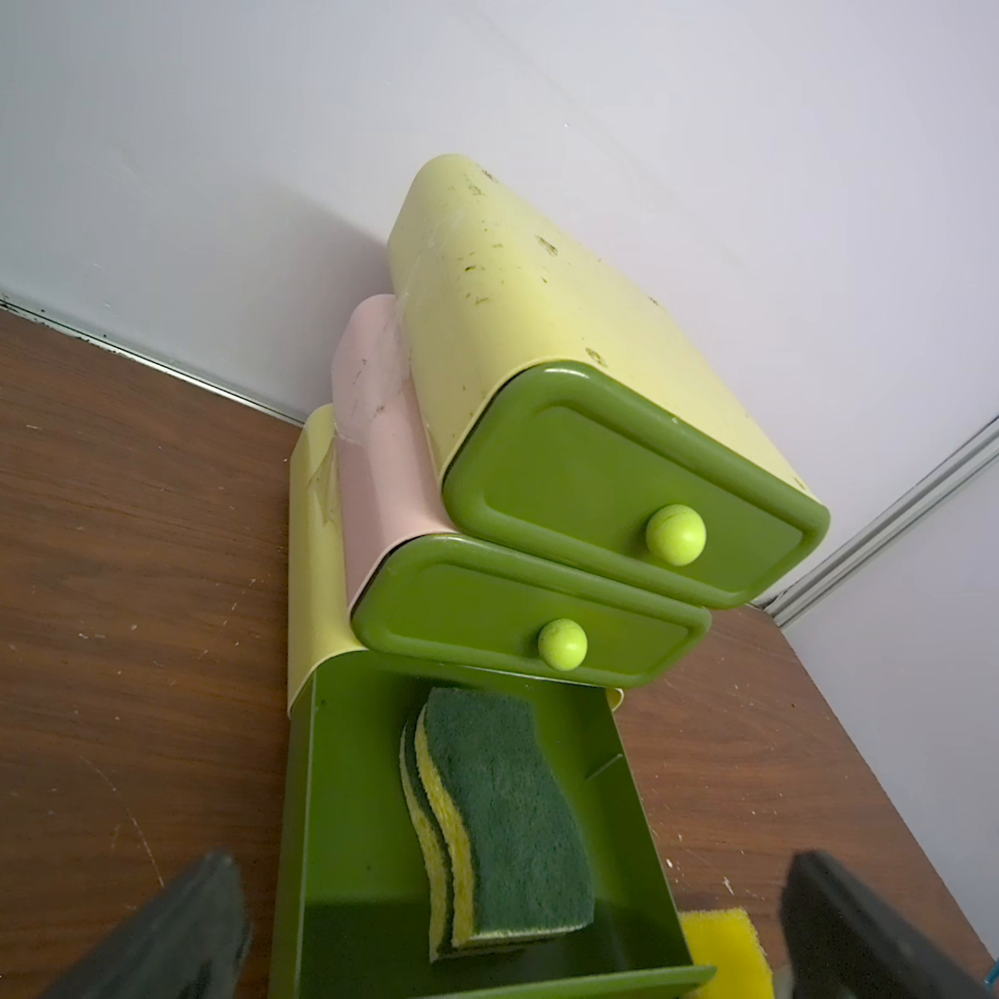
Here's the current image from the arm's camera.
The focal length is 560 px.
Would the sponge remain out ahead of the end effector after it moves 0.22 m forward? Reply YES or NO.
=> NO
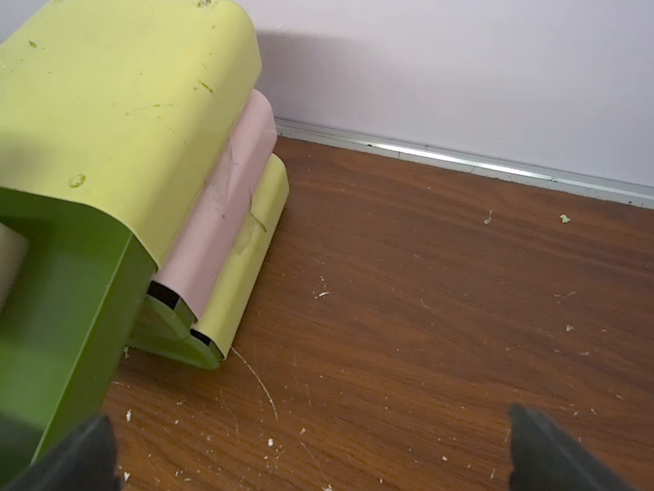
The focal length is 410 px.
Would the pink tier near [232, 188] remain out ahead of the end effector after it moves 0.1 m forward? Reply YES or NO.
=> YES
